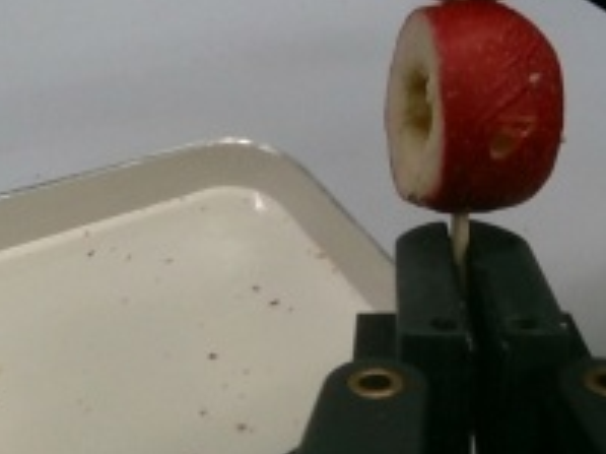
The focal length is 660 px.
Prompt: What's the depth to pixel [567, 196]?
a) 1.70 m
b) 0.30 m
c) 0.95 m
d) 0.53 m
Response: b

Prompt: depth of pixel [412, 47]
a) 0.04 m
b) 0.09 m
Response: b

Prompt: If I'm looking through this camera, how far away is pixel [147, 412]?
a) 0.29 m
b) 0.19 m
c) 0.44 m
Response: b

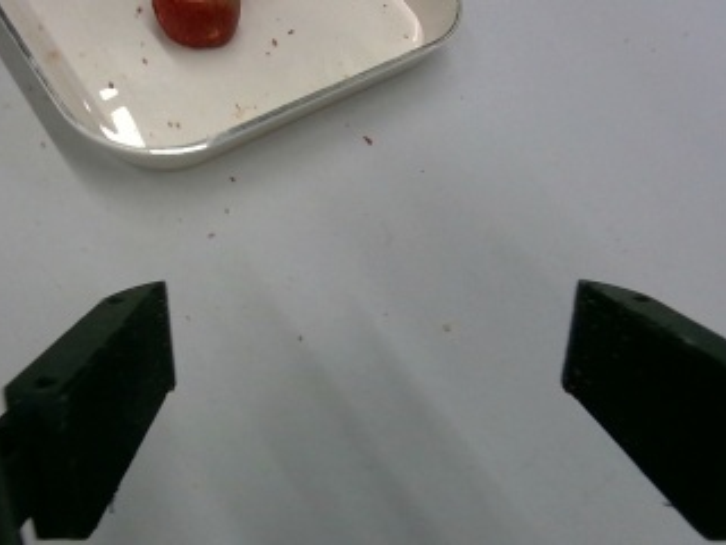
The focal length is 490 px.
Prompt: What's the depth to pixel [341, 123]?
a) 0.17 m
b) 0.09 m
Response: a

Prompt: depth of pixel [661, 223]
a) 0.20 m
b) 0.38 m
Response: a

Prompt: If I'm looking through this camera, how far away is pixel [575, 130]?
a) 0.20 m
b) 0.14 m
Response: a

